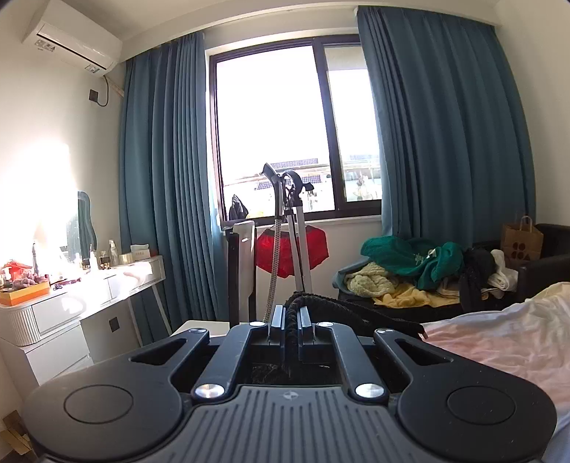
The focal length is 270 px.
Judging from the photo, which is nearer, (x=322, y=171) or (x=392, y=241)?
(x=392, y=241)

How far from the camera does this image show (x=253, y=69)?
1958 mm

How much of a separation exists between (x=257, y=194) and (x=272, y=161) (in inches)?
10.83

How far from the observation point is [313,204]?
1970mm

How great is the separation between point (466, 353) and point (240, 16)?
221.1 centimetres

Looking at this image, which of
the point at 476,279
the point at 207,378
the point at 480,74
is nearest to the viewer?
the point at 207,378

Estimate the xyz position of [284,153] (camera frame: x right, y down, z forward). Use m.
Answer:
(-0.007, -0.579, 1.986)

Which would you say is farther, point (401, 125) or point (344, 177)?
point (344, 177)

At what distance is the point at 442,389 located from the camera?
52mm

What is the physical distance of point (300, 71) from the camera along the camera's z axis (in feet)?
6.216

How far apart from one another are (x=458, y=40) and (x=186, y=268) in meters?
2.755

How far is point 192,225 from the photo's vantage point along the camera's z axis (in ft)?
5.908

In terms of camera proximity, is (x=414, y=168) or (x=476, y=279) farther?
(x=414, y=168)

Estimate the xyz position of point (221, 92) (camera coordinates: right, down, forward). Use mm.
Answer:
(-522, -1155, 2022)

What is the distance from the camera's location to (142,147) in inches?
72.20

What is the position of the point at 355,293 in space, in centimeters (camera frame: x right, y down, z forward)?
(38.6, 33.9, 144.5)

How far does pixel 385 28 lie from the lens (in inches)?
59.67

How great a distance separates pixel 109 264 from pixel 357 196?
1748 millimetres

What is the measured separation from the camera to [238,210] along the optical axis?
79.58 inches

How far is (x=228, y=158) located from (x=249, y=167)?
7.50 inches

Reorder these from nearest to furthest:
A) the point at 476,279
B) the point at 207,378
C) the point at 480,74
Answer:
the point at 207,378 < the point at 476,279 < the point at 480,74

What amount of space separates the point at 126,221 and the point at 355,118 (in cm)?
187.9

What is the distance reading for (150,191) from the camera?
1874 millimetres
